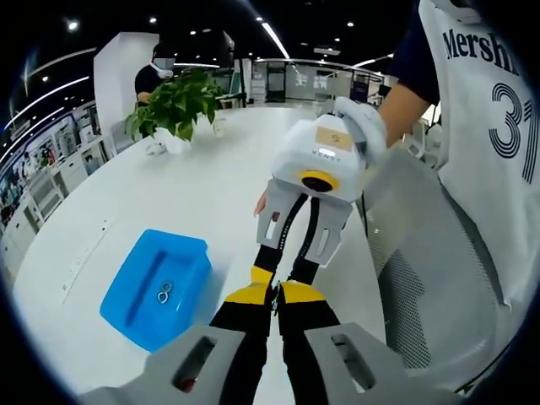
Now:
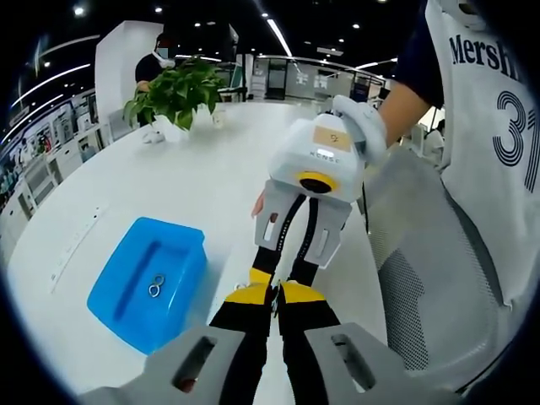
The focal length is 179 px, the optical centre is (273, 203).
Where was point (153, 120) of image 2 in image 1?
[155, 131]
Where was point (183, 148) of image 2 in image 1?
[185, 159]
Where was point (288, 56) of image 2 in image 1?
[286, 59]
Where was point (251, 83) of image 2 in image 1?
[250, 87]
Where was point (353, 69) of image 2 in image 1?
[351, 67]
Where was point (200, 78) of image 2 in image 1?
[197, 89]
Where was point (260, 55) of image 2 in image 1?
[257, 59]
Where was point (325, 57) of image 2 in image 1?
[322, 57]
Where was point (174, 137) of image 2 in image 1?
[175, 148]
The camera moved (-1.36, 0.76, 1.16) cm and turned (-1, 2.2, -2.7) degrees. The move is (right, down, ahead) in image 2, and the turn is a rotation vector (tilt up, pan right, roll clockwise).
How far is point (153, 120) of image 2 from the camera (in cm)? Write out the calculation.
Match in image 1: (155, 131)
Lens distortion: too large to triangulate
Estimated depth ≈ 52.4 cm
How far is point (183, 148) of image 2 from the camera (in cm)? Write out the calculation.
Match in image 1: (185, 159)
Lens distortion: too large to triangulate
Estimated depth ≈ 55.4 cm
